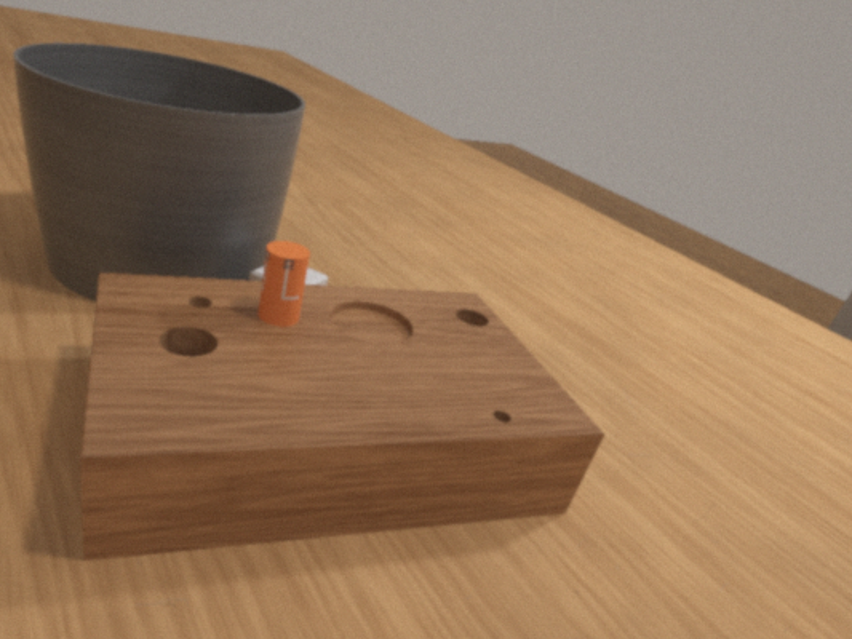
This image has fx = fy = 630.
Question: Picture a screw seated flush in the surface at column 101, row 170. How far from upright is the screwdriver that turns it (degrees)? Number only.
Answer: 86

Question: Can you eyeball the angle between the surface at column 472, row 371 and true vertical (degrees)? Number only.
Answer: 90

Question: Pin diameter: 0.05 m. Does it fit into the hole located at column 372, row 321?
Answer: no

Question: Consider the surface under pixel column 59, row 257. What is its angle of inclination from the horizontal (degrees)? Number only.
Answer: 82

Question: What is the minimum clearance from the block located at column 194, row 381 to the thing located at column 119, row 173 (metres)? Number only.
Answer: 0.04

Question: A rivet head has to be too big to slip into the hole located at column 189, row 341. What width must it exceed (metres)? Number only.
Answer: 0.02

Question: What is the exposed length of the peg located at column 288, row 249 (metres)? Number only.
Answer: 0.03

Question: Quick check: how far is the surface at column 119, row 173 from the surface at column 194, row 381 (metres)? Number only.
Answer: 0.12

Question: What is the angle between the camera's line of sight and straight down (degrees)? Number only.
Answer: 64

